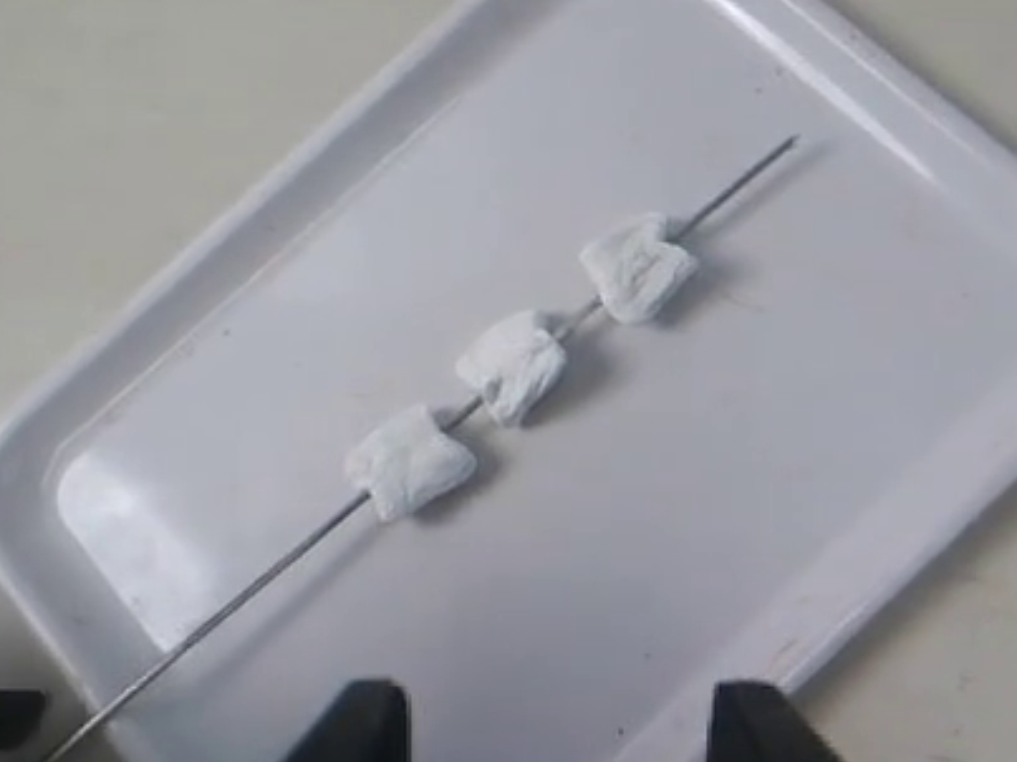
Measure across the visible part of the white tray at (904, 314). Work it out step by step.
Actual span ≈ 19.4 cm
Edge pixels: (285, 162), (791, 687)
Span in pixels = √((791 - 285)² + (687 - 162)²) = 729 px
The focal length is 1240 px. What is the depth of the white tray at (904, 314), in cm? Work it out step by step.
Depth = focal length × actual span / span in pixels = 1240 × 19.4 / 729 = 33.0 cm
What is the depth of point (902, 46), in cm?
32.8
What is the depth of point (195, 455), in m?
0.336
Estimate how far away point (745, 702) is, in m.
0.112
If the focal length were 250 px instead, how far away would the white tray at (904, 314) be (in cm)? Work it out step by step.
Depth = focal length × actual span / span in pixels = 250 × 19.4 / 729 = 6.7 cm
